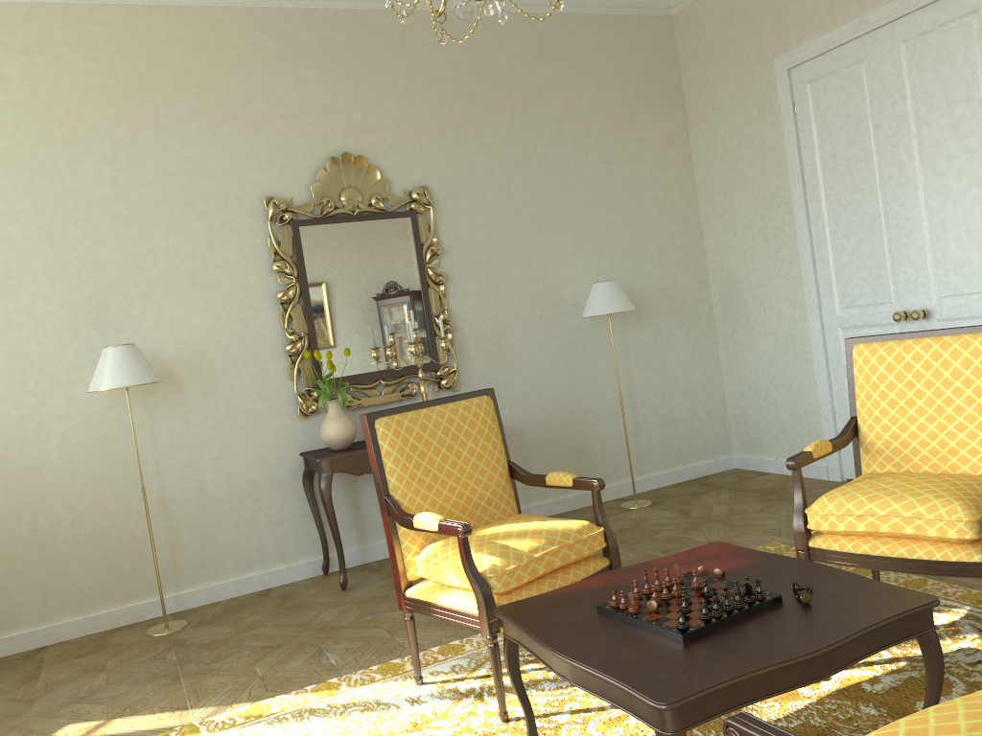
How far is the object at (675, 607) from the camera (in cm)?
237.4
